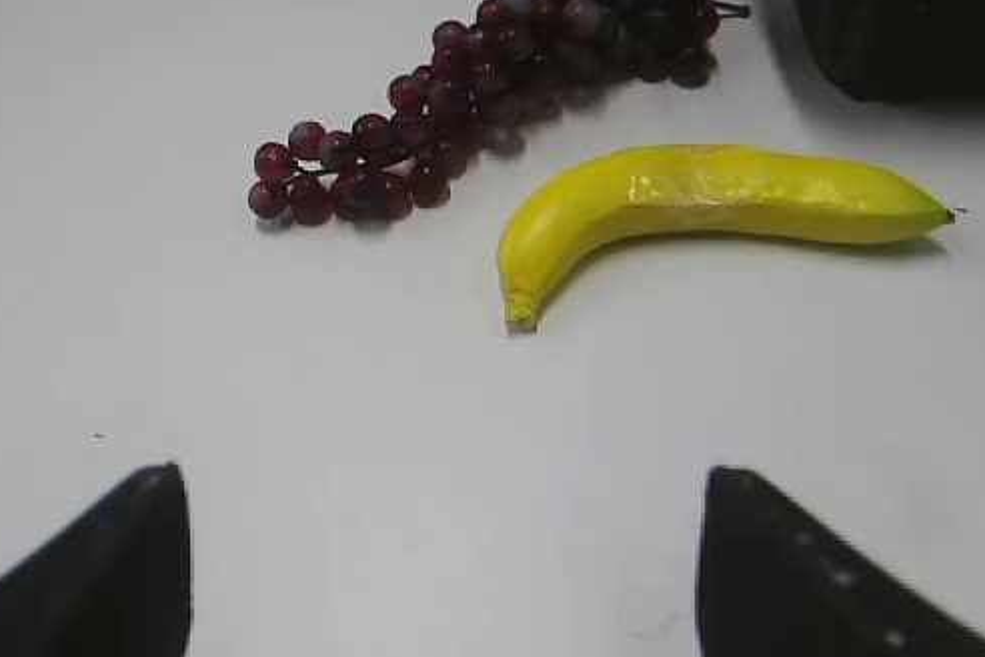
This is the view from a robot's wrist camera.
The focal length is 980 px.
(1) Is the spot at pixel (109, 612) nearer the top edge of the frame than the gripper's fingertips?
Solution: No.
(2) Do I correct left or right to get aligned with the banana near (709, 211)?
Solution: Looks like right.
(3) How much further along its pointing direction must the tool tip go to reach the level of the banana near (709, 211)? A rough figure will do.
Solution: It's 11 inches.
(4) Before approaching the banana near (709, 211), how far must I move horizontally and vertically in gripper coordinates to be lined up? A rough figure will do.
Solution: It's 5 inches right and 2 inches down in the gripper's frame.
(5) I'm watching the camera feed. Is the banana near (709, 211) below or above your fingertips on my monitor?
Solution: In the shot, the banana near (709, 211) is above the fingertips.
